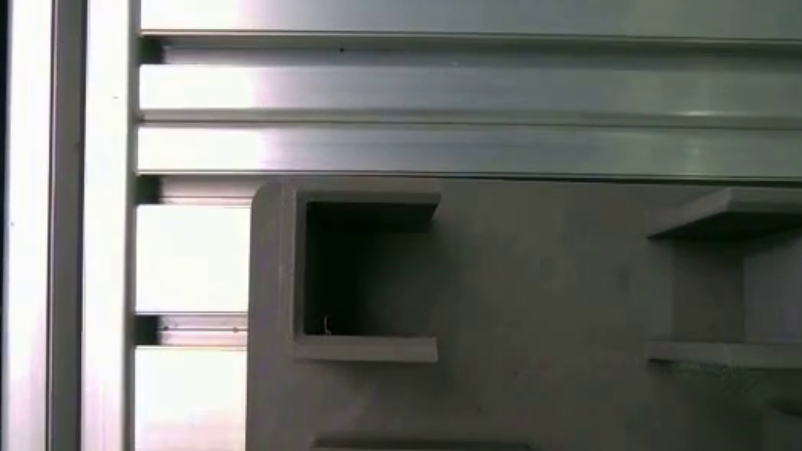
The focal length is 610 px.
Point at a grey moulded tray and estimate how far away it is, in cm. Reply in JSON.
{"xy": [764, 269], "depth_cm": 15.4}
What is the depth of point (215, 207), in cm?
17.2
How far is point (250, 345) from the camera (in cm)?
16.6
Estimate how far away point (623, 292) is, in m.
0.165
